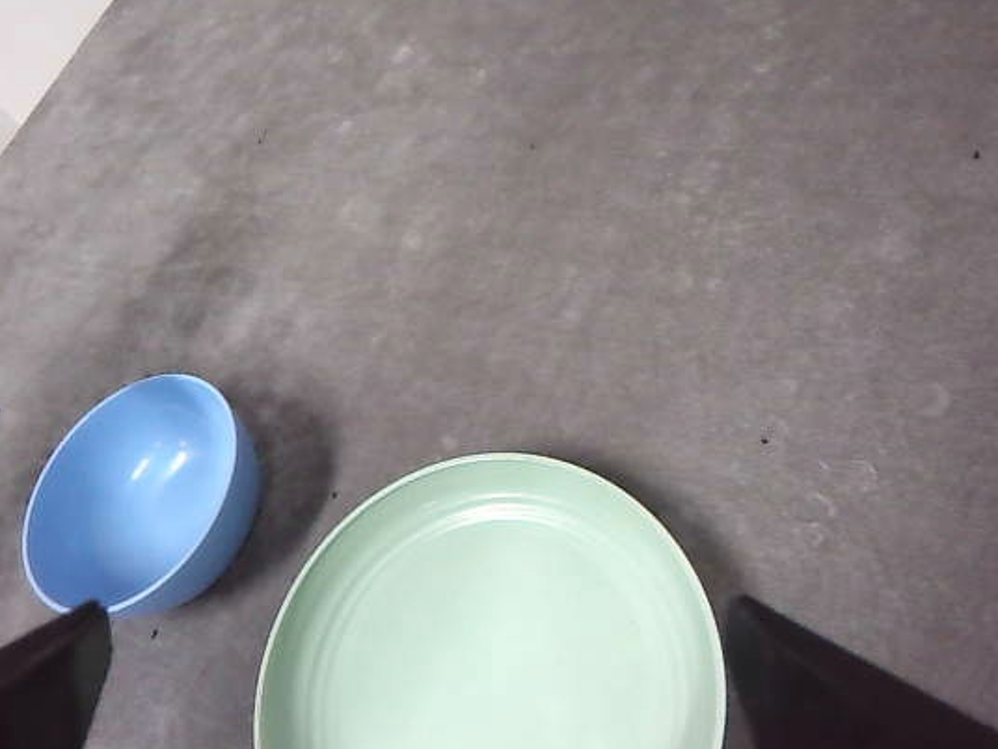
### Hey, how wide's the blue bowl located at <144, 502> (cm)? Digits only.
13.0

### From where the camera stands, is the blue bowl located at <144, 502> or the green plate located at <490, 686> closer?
green plate

